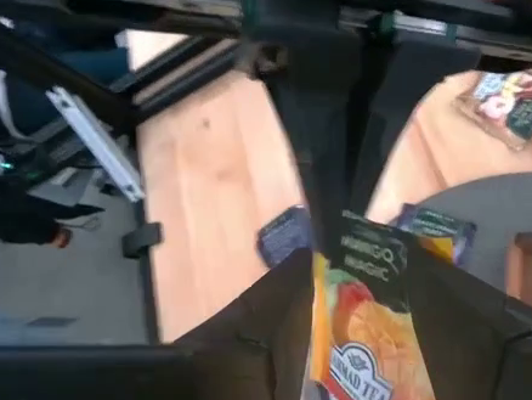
gripper approach offset of the upright mango-printed sachet at [360, 316]: 1.2 cm
Up or down in image to aim the gripper at the upright mango-printed sachet at [360, 316]: down
